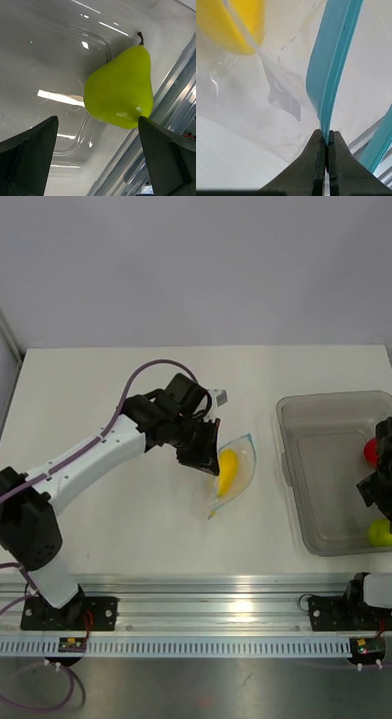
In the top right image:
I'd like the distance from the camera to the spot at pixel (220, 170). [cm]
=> approximately 32.2 cm
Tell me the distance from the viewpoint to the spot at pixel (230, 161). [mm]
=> approximately 322 mm
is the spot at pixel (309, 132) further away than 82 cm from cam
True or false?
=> false
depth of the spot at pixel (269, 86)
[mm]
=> approximately 307 mm
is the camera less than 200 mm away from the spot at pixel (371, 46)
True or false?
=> false
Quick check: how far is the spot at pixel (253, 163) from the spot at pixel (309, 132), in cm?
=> approximately 6.9 cm
